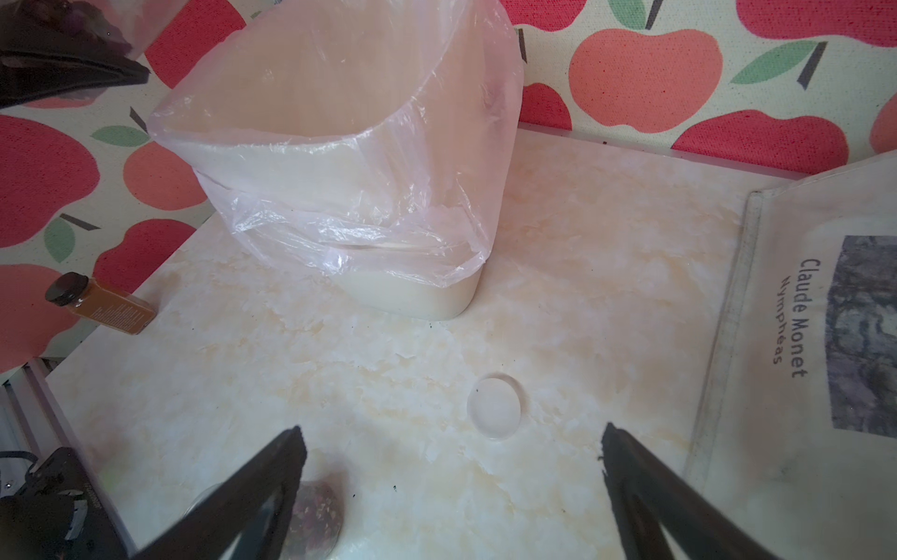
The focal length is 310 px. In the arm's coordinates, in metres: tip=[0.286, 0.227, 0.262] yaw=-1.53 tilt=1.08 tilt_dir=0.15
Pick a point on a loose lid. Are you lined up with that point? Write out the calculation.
Loose lid: pixel (494, 411)
Going straight down, the gripper lands at: (507, 485)
Offset right in the picture ≈ -0.008 m
Offset up in the picture ≈ 0.061 m
Picture right, in the arm's axes = (cos(yaw), sin(yaw)) = (cos(-1.53), sin(-1.53)) = (0.041, -0.999)
Picture up, in the arm's axes = (-sin(yaw), cos(yaw)) = (0.999, 0.041)
Move = offset right × picture right + offset up × picture up = -0.008 × (0.041, -0.999) + 0.061 × (0.999, 0.041) = (0.061, 0.010) m
New position = tip + move = (0.286, 0.227) + (0.061, 0.010) = (0.347, 0.237) m
Distance to move = √(0.061² + 0.010²) = 0.062 m
Lined up (within 0.02 m)? 0.062 ≥ 0.02, so no
